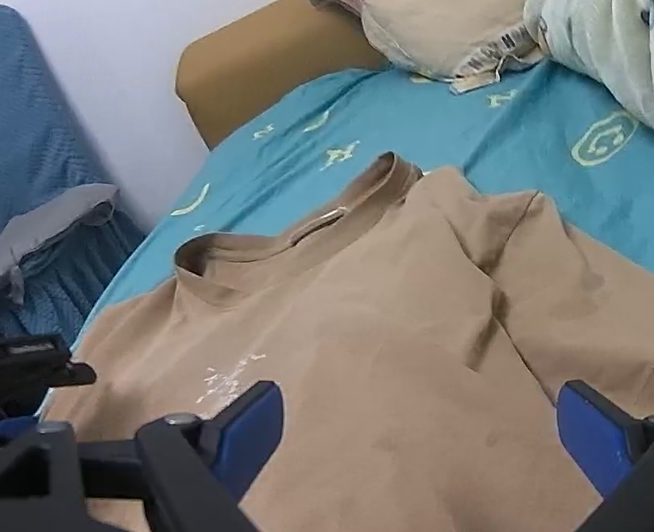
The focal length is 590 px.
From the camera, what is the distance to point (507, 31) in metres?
0.71

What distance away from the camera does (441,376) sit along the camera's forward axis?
278 millimetres

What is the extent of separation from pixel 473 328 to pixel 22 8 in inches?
53.23

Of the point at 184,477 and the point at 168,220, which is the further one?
the point at 168,220

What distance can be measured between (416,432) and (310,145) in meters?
0.54

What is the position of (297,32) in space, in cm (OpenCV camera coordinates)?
(-6.1, -41.1, 99.2)

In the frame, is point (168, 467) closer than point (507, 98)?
Yes

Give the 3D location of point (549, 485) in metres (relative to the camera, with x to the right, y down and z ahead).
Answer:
(0.086, 0.088, 0.211)

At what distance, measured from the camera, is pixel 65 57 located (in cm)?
122.9

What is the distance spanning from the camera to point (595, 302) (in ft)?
1.00

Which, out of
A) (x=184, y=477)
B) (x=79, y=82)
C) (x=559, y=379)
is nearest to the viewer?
(x=184, y=477)

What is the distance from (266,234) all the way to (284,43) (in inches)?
21.54

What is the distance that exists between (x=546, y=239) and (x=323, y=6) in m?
0.77

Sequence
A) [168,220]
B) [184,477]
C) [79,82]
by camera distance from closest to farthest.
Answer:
[184,477]
[168,220]
[79,82]

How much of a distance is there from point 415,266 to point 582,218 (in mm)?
137

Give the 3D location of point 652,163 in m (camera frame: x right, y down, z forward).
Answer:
(0.257, -0.082, 0.415)

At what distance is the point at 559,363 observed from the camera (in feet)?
0.88

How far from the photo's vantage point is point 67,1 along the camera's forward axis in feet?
3.79

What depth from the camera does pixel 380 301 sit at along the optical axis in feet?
1.21

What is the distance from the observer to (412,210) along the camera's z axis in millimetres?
442

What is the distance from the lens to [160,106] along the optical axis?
1257 millimetres

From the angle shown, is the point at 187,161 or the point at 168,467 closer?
the point at 168,467

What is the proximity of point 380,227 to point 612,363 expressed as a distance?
0.828 feet
